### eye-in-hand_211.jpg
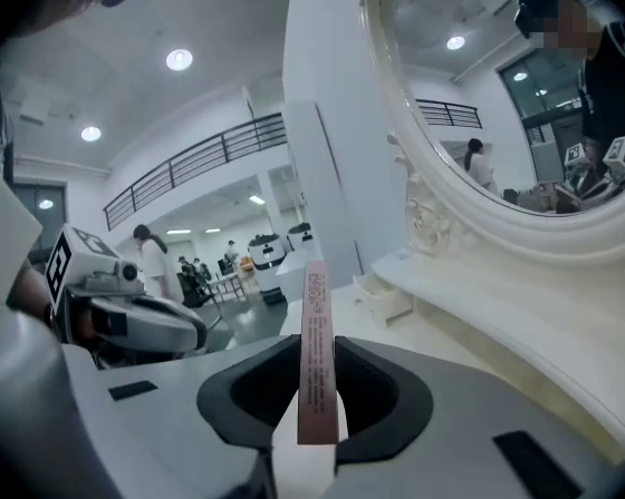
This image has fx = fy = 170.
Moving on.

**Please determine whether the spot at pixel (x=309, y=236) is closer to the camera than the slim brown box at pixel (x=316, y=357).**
No.

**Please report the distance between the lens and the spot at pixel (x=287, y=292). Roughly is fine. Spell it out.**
One hundred nineteen centimetres.

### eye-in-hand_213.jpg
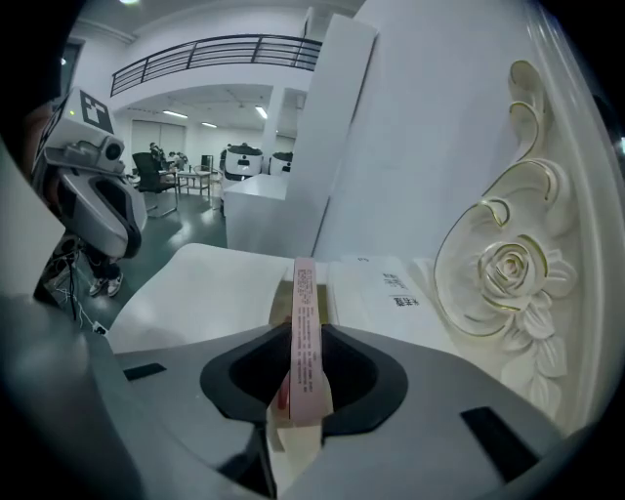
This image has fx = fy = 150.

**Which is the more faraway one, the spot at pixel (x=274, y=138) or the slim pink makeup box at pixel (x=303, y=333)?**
The spot at pixel (x=274, y=138).

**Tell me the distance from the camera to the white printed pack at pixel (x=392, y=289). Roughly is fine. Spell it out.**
Sixteen centimetres.

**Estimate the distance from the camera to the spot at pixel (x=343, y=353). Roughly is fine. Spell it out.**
Seven centimetres.

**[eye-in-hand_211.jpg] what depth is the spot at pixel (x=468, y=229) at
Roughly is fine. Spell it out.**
Twenty-three centimetres.

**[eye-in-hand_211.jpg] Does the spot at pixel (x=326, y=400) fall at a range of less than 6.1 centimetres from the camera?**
No.

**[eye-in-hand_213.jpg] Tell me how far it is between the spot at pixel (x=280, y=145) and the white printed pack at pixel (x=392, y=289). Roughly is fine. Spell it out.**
Four hundred six centimetres.

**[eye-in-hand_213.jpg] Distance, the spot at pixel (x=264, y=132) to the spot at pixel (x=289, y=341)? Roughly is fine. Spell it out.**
Three hundred twelve centimetres.

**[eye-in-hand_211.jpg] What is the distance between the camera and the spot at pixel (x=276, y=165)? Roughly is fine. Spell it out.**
Three hundred fourteen centimetres.

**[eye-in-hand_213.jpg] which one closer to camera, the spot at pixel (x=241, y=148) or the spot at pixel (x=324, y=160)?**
The spot at pixel (x=324, y=160).

